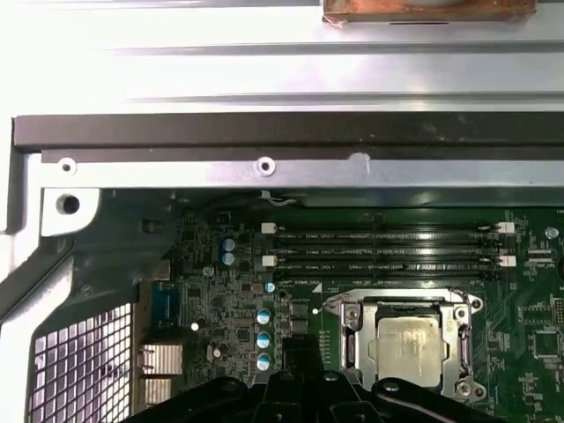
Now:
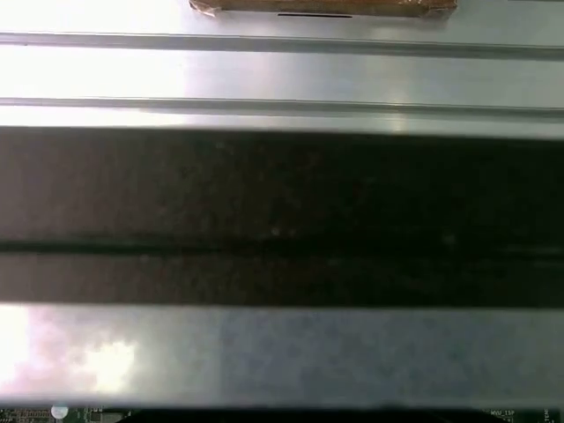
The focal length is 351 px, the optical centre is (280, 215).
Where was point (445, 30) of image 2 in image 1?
[524, 30]
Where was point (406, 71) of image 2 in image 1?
[493, 66]
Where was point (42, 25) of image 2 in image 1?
[208, 39]
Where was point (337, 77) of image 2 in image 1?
[438, 73]
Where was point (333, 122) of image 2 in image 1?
[436, 108]
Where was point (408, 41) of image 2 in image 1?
[494, 41]
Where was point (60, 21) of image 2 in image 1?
[221, 36]
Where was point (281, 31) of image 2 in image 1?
[393, 37]
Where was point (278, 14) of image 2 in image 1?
[390, 23]
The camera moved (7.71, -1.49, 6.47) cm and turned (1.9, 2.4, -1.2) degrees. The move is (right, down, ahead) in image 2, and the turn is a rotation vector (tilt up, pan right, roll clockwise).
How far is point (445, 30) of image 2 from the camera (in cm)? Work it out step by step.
In image 1: (524, 30)
Lens distortion: small
With the camera's turn undone = (524, 30) rotated by (-1.9, -2.4, 1.2) degrees = (503, 54)
Shift in x = 503 - 445 = 58 px
Pixels from centre = 503 - 280 = 223 px
Depth = (focal length × move right - pixels from centre × move ahead) / shift = (351 × 7.71 - 223 × 6.47) / 58 = (2706.21 - 1442.81) / 58 = 1263.4 / 58 = 21.8 cm
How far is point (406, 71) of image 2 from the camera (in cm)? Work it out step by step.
In image 1: (493, 66)
Lens distortion: small
With the camera's turn undone = (493, 66) rotated by (-1.9, -2.4, 1.2) degrees = (474, 87)
Shift in x = 474 - 406 = 68 px
Pixels from centre = 474 - 280 = 194 px
Depth = (focal length × move right - pixels from centre × move ahead) / shift = (351 × 7.71 - 194 × 6.47) / 68 = (2706.21 - 1255.18) / 68 = 1451.03 / 68 = 21.3 cm
